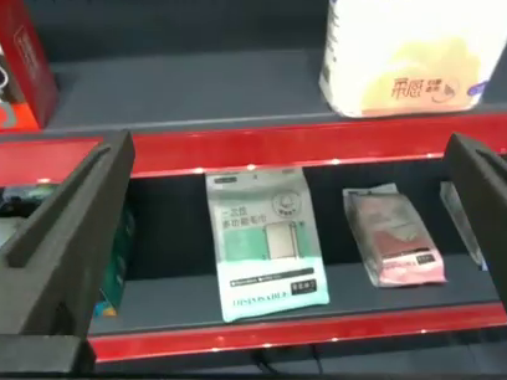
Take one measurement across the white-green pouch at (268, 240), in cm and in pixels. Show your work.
True size ≈ 15.9 cm
Edge pixels: (216, 248), (315, 233)
Apparent size = √((315 - 216)² + (248 - 233)²) = 100 px
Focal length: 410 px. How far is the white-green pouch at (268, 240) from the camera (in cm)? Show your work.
Distance from the camera = focal length × true size / apparent size = 410 × 15.9 / 100 = 65.2 cm
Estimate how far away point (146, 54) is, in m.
0.456
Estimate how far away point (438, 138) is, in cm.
38.4
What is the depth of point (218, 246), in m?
0.628
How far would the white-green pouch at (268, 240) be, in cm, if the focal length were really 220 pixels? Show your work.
Distance from the camera = focal length × true size / apparent size = 220 × 15.9 / 100 = 35.0 cm
